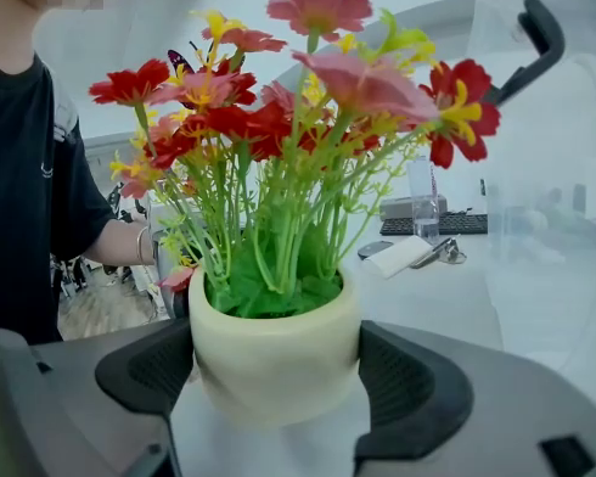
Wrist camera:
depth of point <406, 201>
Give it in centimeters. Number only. 65.8
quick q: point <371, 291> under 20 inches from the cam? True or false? true
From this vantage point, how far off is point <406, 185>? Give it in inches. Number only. 28.3
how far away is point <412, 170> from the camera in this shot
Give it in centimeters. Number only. 38.7
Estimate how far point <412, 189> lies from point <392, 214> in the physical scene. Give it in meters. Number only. 0.262
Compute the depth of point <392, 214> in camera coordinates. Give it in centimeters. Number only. 66.0
